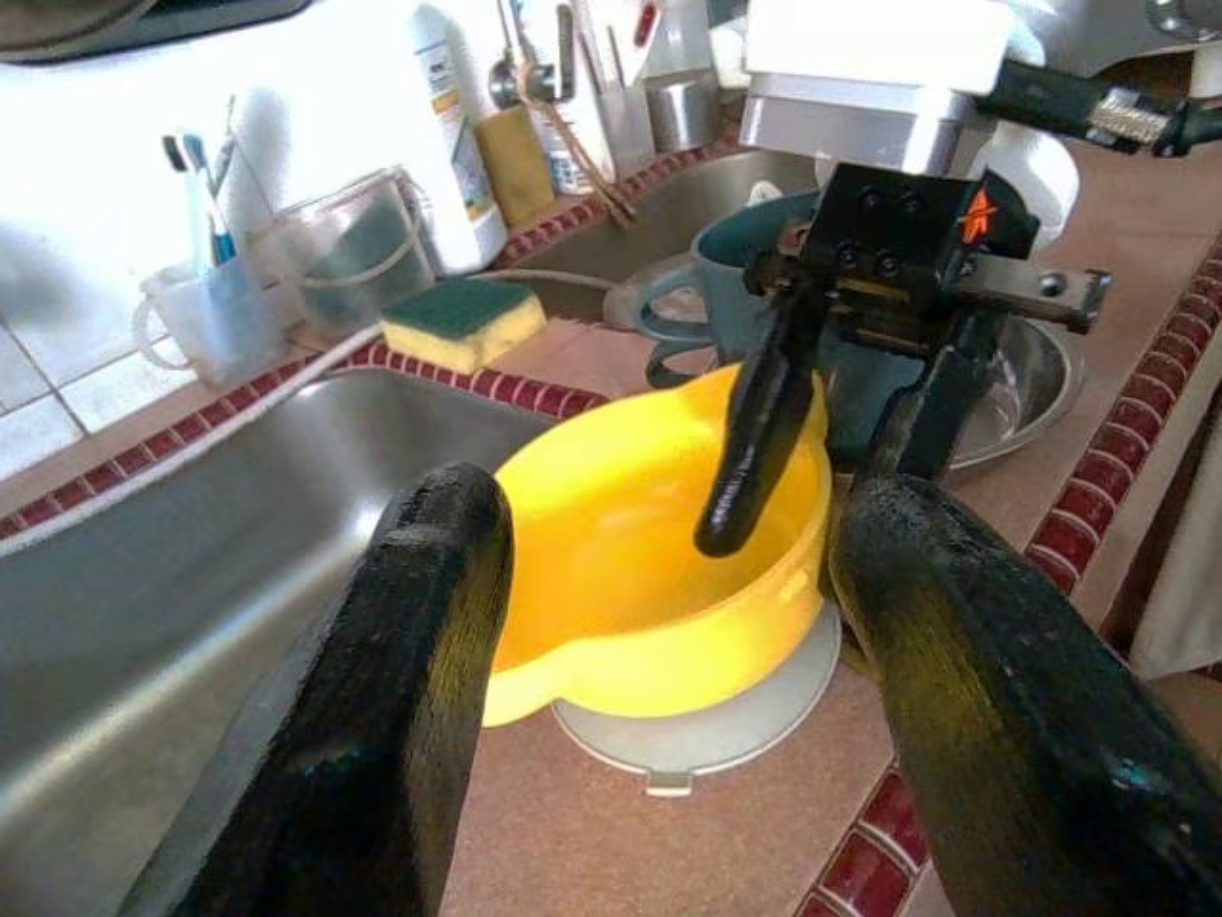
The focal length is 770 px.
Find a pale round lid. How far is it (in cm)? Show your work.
Position in the image: (669, 734)
Edge pixels: (595, 755), (837, 665)
Apparent span = sqrt((837 - 595)^2 + (755 - 665)^2) = 258 px
Real span ≈ 7.8 cm
Distance from the camera = focal length * real span / apparent span = 770 * 7.8 / 258 = 23.3 cm
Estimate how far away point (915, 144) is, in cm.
13.8
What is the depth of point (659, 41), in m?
0.788
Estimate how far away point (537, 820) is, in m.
0.217
